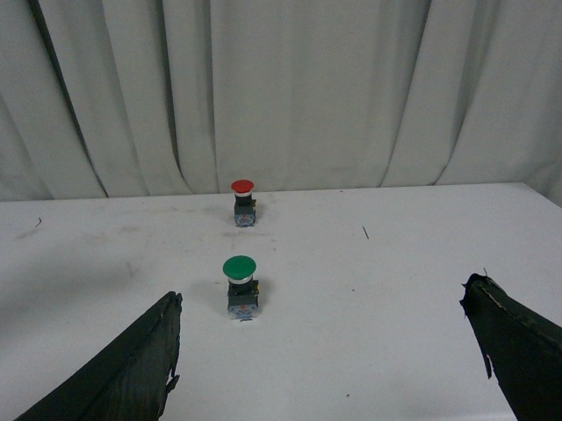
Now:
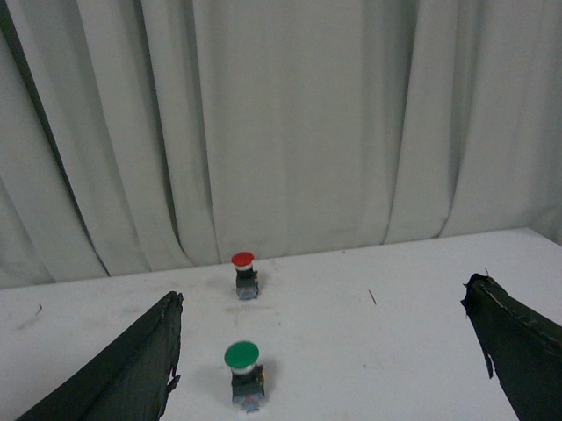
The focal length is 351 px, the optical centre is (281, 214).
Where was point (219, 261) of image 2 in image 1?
[218, 191]
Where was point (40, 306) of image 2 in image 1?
[40, 219]
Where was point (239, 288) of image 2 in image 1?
[237, 214]
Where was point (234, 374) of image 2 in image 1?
[231, 283]
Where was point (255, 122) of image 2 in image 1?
[265, 45]
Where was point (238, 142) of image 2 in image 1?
[246, 66]
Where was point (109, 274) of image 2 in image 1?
[107, 195]
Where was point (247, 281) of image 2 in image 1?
[245, 208]
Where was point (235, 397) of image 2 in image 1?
[231, 306]
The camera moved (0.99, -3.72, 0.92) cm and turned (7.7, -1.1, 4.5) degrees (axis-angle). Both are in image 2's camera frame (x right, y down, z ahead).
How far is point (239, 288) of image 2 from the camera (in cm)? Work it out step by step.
Same point in image 1: (237, 214)
Lens distortion: small
Without the rotation = (237, 214) rotated by (-7.7, 1.1, -4.5) degrees = (245, 265)
Parallax in y = 265 - 288 = -23 px
Pixels from centre = 265 - 214 = 51 px
Depth = (focal length × move down - pixels from centre × move ahead) / parallax = (351 × (-3.72) - 51 × 0.92) / (-23) = (-1305.72 - 46.92) / (-23) = -1352.64 / (-23) = 58.8 cm
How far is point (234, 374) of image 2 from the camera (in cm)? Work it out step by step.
Same point in image 1: (231, 283)
Lens distortion: small
Without the rotation = (231, 283) rotated by (-7.7, 1.1, -4.5) degrees = (244, 337)
Parallax in y = 337 - 374 = -37 px
Pixels from centre = 337 - 214 = 123 px
Depth = (focal length × move down - pixels from centre × move ahead) / parallax = (351 × (-3.72) - 123 × 0.92) / (-37) = (-1305.72 - 113.16) / (-37) = -1418.88 / (-37) = 38.3 cm
